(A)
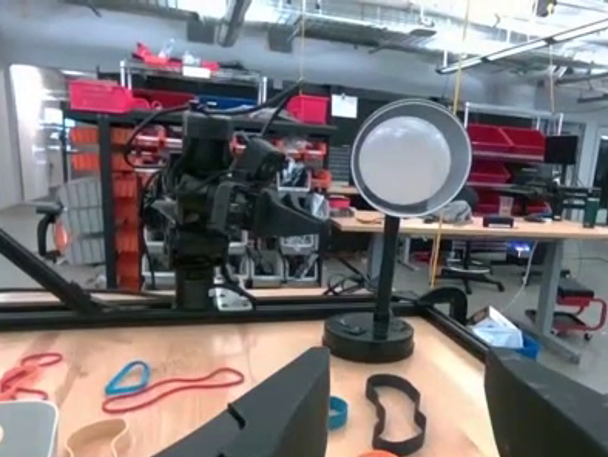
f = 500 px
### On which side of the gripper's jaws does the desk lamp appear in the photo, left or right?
right

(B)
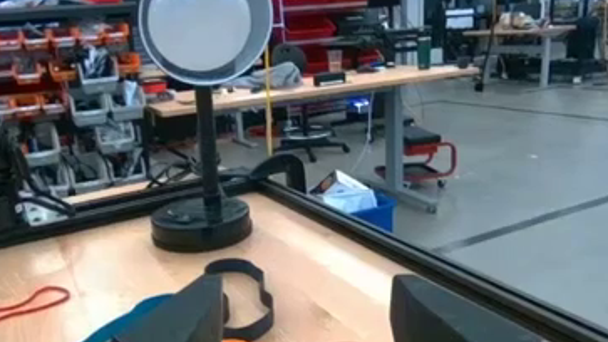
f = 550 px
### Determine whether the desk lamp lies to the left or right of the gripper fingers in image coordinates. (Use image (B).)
left

